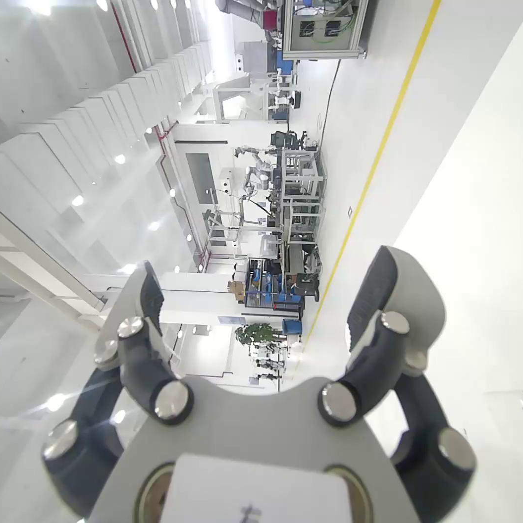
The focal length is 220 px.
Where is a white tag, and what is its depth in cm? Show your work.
Position in the image: (258, 491)
Opposite edges: (169, 488), (348, 488)
Apparent size = 348 - 169 = 179 px
Real size ≈ 3.6 cm
Depth = focal length · real size / apparent size = 220 · 3.6 / 179 = 4.4 cm
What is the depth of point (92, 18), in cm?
350.8
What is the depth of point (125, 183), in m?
4.794
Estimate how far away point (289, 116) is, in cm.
614.6
